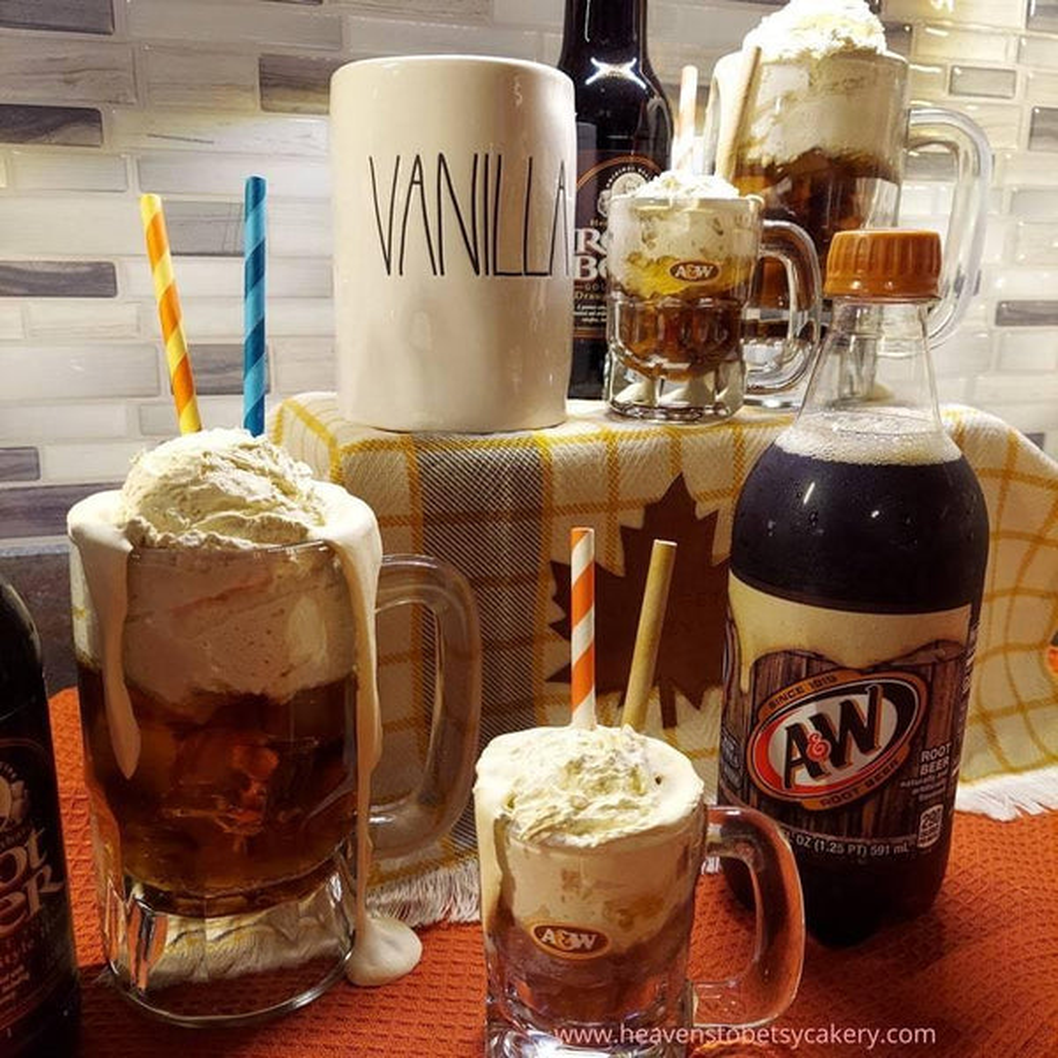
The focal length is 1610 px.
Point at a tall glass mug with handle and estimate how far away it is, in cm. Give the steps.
Pixel: (249, 755)
Edges: (233, 1020), (244, 469)
Apparent size = sqrt((244 - 233)^2 + (1020 - 469)^2) = 551 px
True size ≈ 16.1 cm
Distance = focal length * true size / apparent size = 1610 * 16.1 / 551 = 47.0 cm
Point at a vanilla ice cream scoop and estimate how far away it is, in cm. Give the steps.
Pixel: (219, 494)
Edges: (122, 494), (320, 496)
Apparent size = sqrt((320 - 122)^2 + (496 - 494)^2) = 198 px
True size ≈ 5.6 cm
Distance = focal length * true size / apparent size = 1610 * 5.6 / 198 = 45.5 cm
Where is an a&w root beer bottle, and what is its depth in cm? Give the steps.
Pixel: (857, 607)
Edges: (841, 940), (879, 231)
Apparent size = sqrt((879 - 841)^2 + (940 - 231)^2) = 710 px
True size ≈ 21.9 cm
Distance = focal length * true size / apparent size = 1610 * 21.9 / 710 = 49.7 cm
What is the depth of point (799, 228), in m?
0.58
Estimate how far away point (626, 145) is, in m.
0.62
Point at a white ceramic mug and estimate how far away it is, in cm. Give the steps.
Pixel: (452, 242)
Edges: (448, 55), (455, 429)
Apparent size = sqrt((455 - 448)^2 + (429 - 55)^2) = 374 px
True size ≈ 12.5 cm
Distance = focal length * true size / apparent size = 1610 * 12.5 / 374 = 53.8 cm
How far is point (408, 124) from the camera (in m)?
0.52
